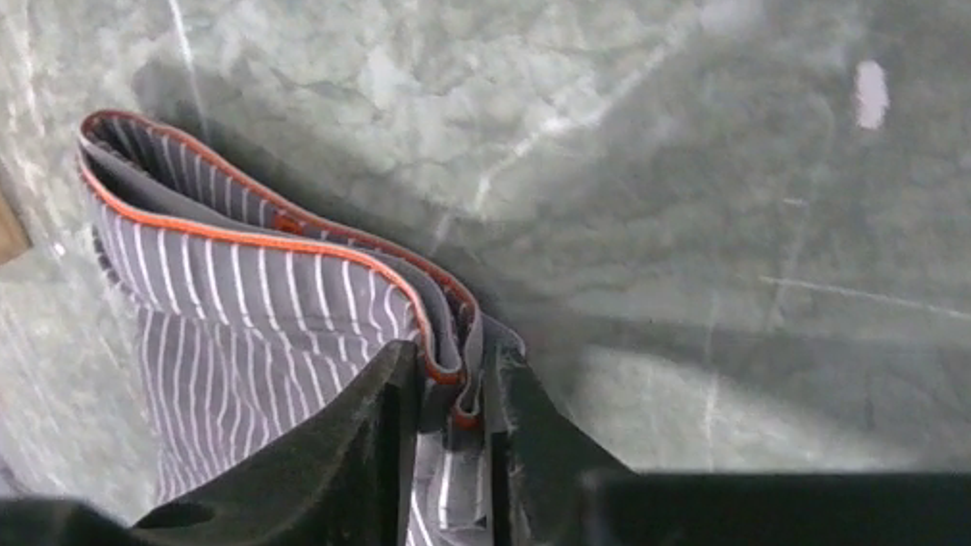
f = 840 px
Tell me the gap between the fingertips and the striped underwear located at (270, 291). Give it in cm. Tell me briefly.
Straight-line range from the fingertips to the striped underwear located at (270, 291): 6.2 cm.

